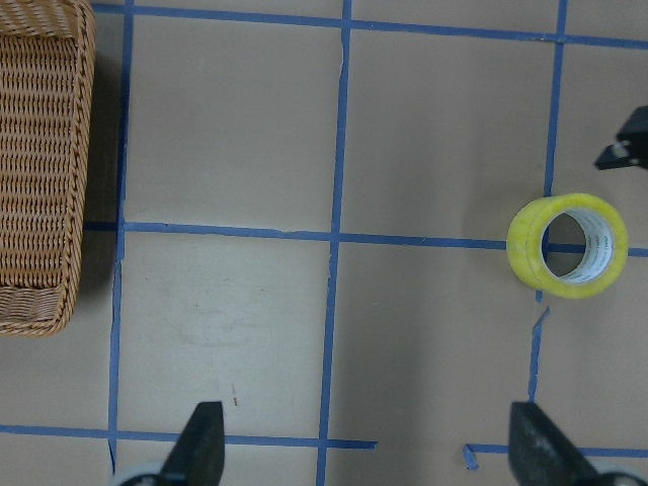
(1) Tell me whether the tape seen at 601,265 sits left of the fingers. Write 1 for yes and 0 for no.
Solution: 0
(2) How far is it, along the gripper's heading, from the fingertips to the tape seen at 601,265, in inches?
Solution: 13.7 inches
